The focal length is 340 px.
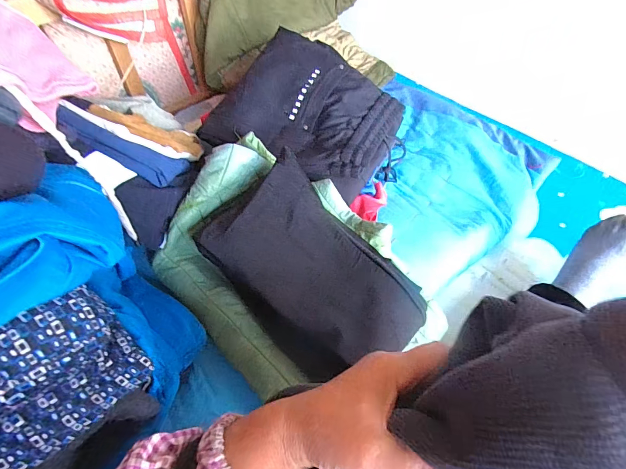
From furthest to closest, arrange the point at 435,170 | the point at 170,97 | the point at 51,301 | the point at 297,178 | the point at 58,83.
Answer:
the point at 170,97, the point at 435,170, the point at 297,178, the point at 58,83, the point at 51,301

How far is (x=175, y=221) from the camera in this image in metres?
0.488

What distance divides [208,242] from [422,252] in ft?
1.209

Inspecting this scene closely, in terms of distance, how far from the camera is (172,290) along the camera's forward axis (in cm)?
47.5

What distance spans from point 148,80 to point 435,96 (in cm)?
80.9

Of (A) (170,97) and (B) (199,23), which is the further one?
(A) (170,97)

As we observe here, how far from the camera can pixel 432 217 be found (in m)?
0.688

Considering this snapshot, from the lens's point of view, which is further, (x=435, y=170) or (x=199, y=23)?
(x=199, y=23)

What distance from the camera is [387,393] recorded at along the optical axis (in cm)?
21.0

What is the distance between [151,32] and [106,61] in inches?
5.94

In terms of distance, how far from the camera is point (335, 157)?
1.882 feet

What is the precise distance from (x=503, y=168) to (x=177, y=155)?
28.73 inches

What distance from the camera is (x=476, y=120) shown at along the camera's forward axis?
2.964ft

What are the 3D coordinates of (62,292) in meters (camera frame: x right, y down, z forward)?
(-0.171, 0.040, 0.229)

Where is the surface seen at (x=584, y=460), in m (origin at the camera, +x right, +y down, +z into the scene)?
(0.084, 0.070, 0.103)

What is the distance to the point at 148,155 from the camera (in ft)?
1.595

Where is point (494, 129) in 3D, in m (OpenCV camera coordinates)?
(0.481, -0.278, 0.889)

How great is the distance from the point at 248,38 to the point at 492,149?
675 millimetres

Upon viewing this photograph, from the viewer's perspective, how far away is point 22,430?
0.708 feet

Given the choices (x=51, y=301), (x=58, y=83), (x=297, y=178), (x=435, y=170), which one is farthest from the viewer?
(x=435, y=170)

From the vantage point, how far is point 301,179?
49.9cm

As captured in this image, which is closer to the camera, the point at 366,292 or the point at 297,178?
the point at 366,292

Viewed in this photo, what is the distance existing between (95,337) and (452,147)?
829 millimetres
